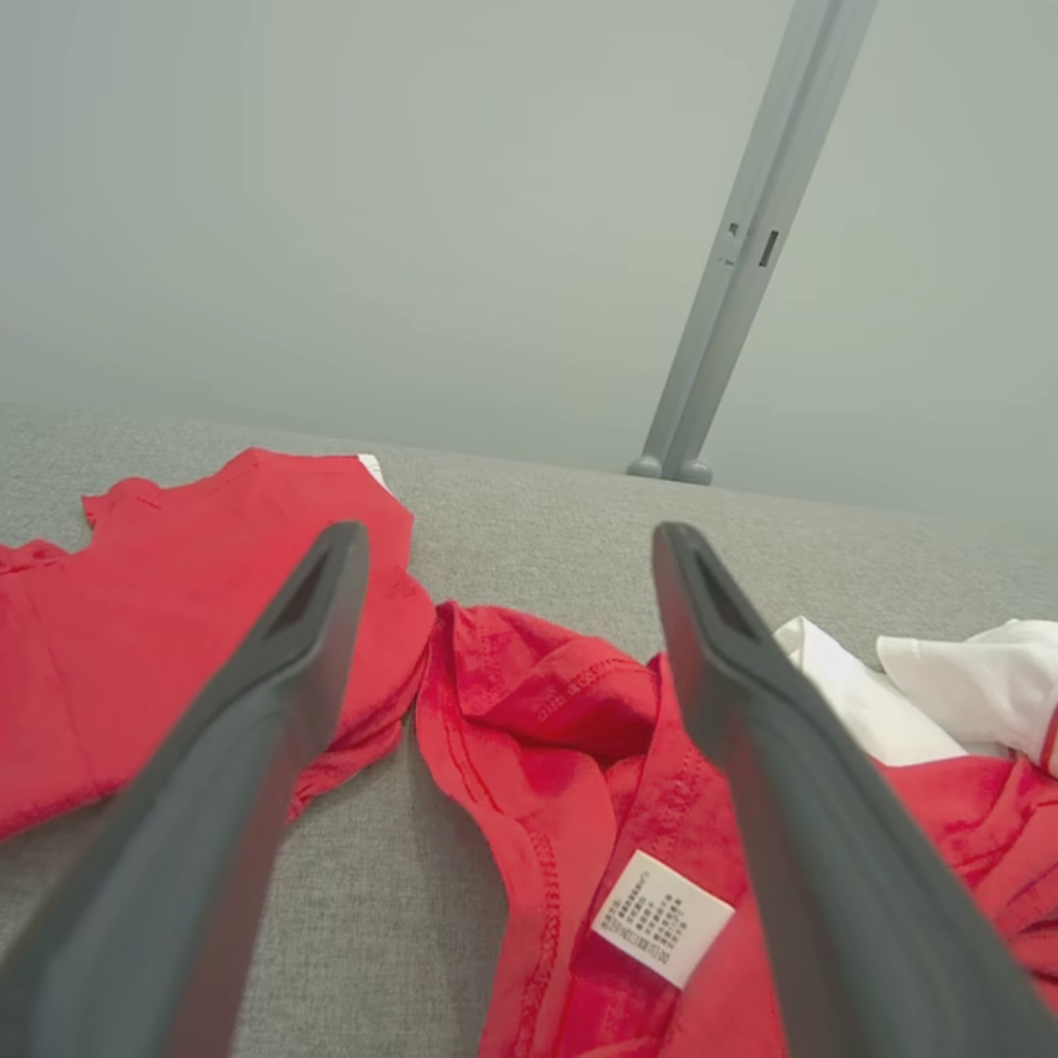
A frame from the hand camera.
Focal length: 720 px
Hey, how wide's the white label seen at (660, 920)? A rough figure will do. Answer: around 0.03 m
